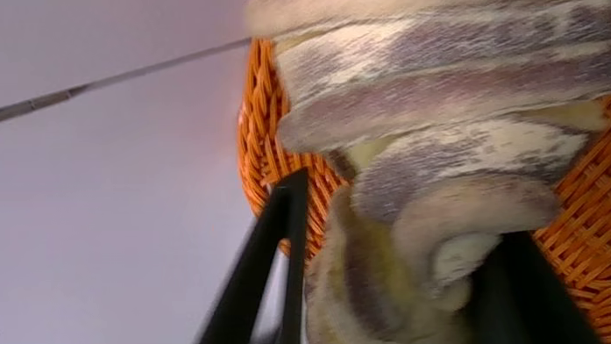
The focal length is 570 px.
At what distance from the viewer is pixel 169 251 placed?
0.318m

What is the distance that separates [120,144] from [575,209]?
201mm

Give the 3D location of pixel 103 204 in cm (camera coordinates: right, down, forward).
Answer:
(-9.4, 1.6, 27.1)

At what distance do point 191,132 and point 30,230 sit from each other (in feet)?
0.273

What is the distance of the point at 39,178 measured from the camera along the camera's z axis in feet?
0.788

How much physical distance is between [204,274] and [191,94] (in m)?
0.141

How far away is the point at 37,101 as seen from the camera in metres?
0.218

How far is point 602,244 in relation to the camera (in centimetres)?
24.0

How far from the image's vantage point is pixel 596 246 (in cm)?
24.2

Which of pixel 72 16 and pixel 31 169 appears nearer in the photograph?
pixel 72 16

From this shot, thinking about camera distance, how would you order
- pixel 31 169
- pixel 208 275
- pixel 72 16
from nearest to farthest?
pixel 72 16 → pixel 31 169 → pixel 208 275

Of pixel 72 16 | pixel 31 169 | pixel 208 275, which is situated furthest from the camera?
pixel 208 275

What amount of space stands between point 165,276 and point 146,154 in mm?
97

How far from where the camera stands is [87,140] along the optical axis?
24.2 centimetres

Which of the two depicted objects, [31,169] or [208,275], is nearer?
[31,169]

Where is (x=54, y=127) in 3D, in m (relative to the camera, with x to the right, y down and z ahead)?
(-0.098, -0.017, 0.229)

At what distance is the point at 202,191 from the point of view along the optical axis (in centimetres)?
30.2

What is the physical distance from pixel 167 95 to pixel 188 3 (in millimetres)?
42

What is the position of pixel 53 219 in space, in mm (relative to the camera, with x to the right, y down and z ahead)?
(-113, 22, 260)

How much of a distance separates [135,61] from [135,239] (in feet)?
0.351

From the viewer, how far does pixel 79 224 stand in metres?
0.270

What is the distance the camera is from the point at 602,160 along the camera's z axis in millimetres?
232
